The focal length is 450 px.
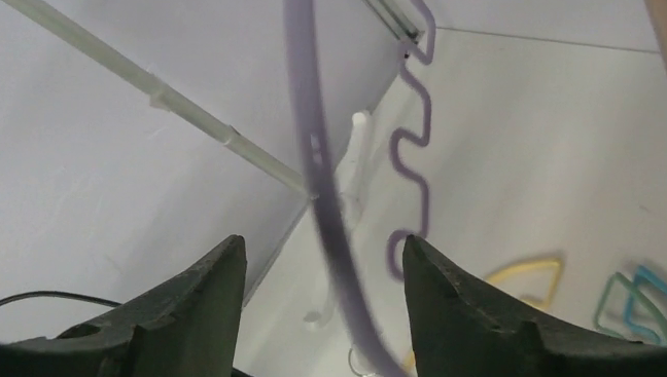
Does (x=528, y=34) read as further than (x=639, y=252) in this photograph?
Yes

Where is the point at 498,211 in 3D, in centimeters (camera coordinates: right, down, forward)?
(20.4, 2.8, 55.0)

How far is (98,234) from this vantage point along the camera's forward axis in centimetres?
68.4

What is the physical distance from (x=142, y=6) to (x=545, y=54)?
1.817ft

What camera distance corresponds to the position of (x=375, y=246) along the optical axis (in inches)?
25.78

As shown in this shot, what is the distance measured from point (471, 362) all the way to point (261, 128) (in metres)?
0.72

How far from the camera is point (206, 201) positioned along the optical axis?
764mm

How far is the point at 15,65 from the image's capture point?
55.1 centimetres

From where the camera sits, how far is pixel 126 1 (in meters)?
0.59

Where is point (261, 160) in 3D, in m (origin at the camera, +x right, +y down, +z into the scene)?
(-0.092, -0.036, 0.573)

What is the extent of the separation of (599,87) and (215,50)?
1.739 feet

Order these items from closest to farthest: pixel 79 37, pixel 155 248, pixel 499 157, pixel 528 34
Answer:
pixel 79 37, pixel 499 157, pixel 528 34, pixel 155 248

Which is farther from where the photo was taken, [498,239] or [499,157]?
[499,157]

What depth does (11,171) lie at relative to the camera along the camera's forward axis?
0.59 metres

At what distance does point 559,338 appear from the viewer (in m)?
0.07

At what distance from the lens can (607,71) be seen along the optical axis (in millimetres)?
535

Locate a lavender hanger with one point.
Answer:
(307, 99)
